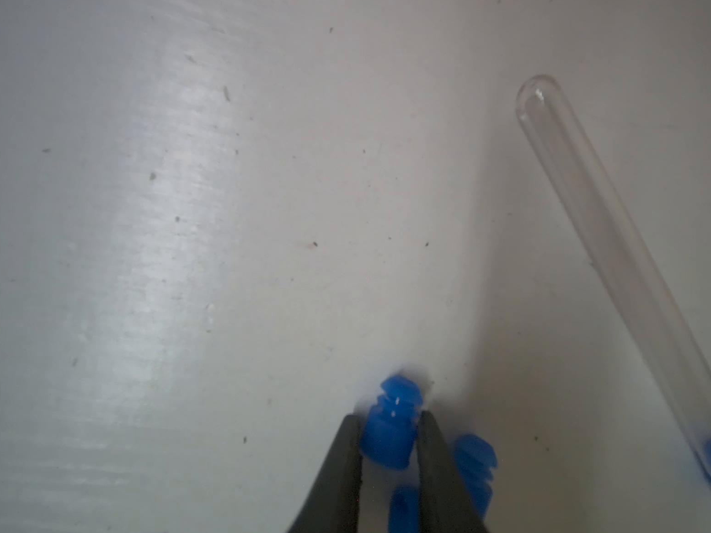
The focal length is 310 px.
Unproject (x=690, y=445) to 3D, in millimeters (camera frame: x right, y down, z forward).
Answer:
(132, 66, 112)

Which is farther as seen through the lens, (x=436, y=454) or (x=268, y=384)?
(x=268, y=384)

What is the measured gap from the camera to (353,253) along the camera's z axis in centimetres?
9.9

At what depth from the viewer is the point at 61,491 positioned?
0.096 metres

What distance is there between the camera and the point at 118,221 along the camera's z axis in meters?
0.094

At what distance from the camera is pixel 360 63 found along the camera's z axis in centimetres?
9.7

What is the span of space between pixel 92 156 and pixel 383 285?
0.091 metres

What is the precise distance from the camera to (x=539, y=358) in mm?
106

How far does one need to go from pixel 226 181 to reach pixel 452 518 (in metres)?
0.098

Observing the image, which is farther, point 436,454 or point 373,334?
point 373,334

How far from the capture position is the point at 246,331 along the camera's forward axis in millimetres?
98

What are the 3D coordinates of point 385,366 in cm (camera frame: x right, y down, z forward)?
(1.0, 3.1, 10.2)

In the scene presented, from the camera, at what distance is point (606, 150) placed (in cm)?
10.5

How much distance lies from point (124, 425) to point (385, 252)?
0.297ft

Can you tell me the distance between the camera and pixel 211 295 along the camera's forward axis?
0.097 meters

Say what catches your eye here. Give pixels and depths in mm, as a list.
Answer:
- blue stopper (388, 431): 90 mm
- stoppered test tube (624, 276): 107 mm

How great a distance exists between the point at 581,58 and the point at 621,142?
0.032m
